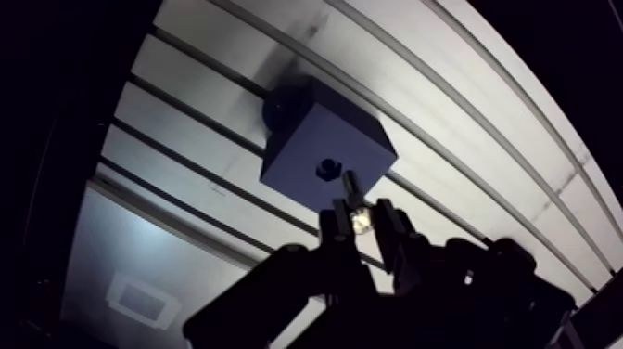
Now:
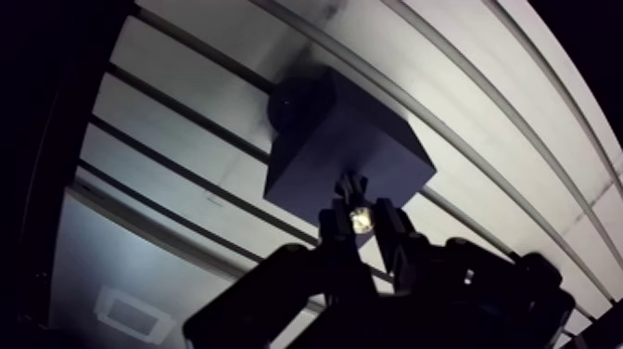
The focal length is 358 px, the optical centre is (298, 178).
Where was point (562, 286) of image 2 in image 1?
[538, 273]
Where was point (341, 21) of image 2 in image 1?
[321, 39]
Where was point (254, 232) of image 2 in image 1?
[252, 218]
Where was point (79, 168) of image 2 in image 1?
[99, 164]
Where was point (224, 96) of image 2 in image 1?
[227, 102]
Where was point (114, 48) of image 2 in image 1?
[135, 61]
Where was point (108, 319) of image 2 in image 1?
[119, 306]
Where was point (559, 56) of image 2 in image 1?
[514, 60]
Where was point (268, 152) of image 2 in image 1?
[263, 148]
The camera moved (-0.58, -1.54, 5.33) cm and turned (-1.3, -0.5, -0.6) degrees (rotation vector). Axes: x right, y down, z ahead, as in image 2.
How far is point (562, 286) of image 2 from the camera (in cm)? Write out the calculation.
Same point in image 1: (538, 273)
Lens distortion: too large to triangulate
Estimated depth: about 37.3 cm
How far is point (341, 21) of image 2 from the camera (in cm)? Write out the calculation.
Same point in image 1: (321, 39)
Lens distortion: too large to triangulate
Estimated depth: about 21.9 cm
